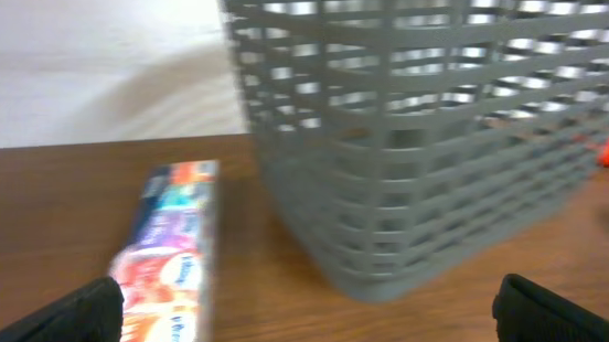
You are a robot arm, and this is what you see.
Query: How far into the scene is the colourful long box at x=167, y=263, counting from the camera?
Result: Looks like 27.5 cm.
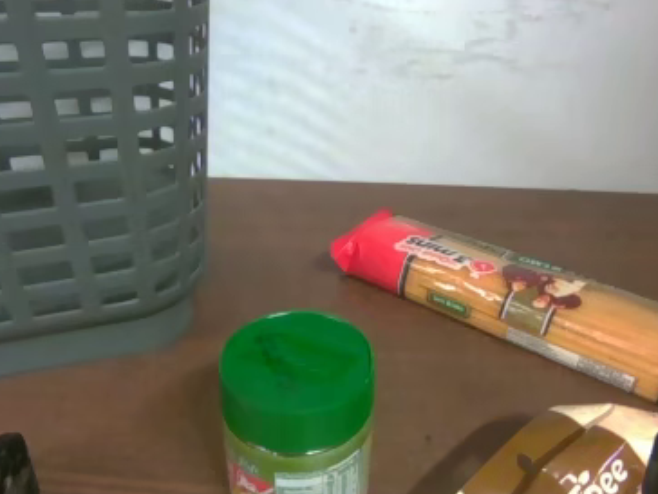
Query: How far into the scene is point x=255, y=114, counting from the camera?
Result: Looks like 59.9 cm.
